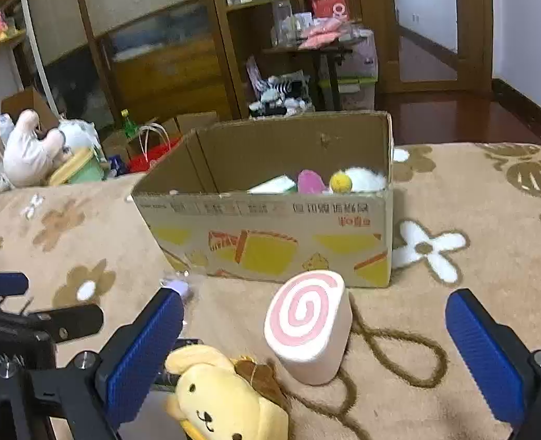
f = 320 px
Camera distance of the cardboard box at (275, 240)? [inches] 10.8
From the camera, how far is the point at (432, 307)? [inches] 9.7
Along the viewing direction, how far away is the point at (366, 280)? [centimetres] 27.7
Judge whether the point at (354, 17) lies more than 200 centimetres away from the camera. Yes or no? No.
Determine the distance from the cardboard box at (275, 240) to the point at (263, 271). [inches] 2.0
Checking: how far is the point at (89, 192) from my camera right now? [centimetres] 61.0
